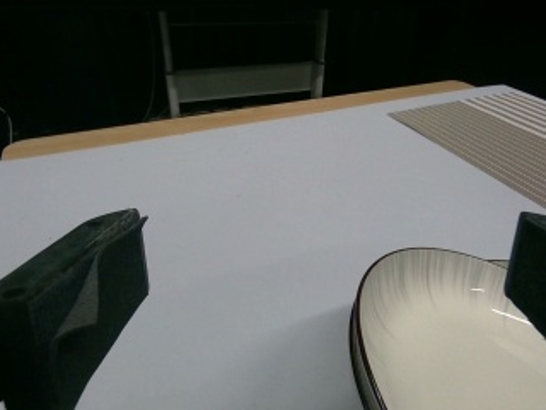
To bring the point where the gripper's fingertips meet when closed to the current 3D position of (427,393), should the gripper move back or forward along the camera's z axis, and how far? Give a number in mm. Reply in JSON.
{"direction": "forward", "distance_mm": 79}

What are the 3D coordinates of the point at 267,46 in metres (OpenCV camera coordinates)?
(-0.027, -0.746, 1.751)

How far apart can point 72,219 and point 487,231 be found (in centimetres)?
36.6

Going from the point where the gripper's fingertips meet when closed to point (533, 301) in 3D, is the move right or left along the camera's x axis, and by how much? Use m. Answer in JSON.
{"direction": "right", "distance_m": 0.046}

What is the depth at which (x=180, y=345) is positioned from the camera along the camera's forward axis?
9.01 inches

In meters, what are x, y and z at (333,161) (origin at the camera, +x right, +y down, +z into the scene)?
(0.069, -0.050, 0.420)

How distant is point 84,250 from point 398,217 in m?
0.31

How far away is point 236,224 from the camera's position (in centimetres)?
32.7

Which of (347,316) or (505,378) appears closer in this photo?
(505,378)

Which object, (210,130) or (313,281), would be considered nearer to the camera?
(313,281)

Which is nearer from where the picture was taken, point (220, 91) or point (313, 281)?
point (313, 281)

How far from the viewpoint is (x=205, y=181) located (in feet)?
1.25

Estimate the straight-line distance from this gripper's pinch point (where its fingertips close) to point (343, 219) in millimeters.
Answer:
227

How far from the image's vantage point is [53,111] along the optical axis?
1.62 meters

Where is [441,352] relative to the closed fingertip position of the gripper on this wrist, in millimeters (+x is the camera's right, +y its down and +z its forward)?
(83, 79, 98)

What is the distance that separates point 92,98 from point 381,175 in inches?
59.55

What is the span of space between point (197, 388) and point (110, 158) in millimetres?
295

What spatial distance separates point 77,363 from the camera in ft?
0.21

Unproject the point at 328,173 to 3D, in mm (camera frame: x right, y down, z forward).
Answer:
(60, -34, 399)

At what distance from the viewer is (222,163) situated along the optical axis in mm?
413

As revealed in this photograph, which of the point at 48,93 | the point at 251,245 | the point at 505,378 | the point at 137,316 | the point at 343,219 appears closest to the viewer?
the point at 505,378

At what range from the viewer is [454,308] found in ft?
0.76

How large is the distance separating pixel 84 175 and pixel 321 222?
0.25 m

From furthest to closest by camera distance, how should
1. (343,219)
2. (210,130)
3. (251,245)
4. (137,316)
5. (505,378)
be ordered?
(210,130) → (343,219) → (251,245) → (137,316) → (505,378)

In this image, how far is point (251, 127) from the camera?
0.49 metres

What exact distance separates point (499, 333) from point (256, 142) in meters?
0.32

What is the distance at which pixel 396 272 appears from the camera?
21.4 cm
